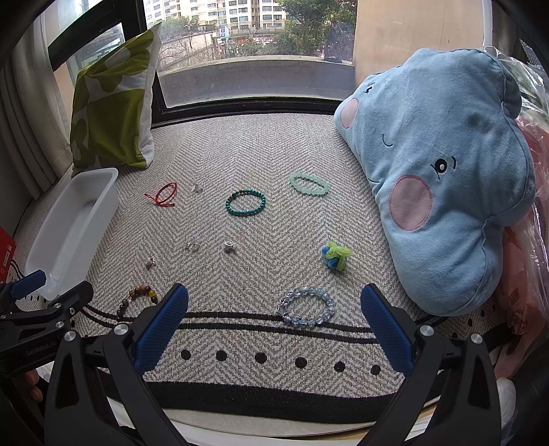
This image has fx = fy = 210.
farther-by the spot at x=312, y=112 vs the spot at x=251, y=231: 23 centimetres
nearer to lens (the spot at x=351, y=179 / the spot at x=176, y=136): the spot at x=351, y=179
sensor-to-spot at x=132, y=213 distance: 35 centimetres
direct distance the spot at x=312, y=112–the spot at x=370, y=82: 25 centimetres
the spot at x=126, y=271 z distance from camera: 28 centimetres
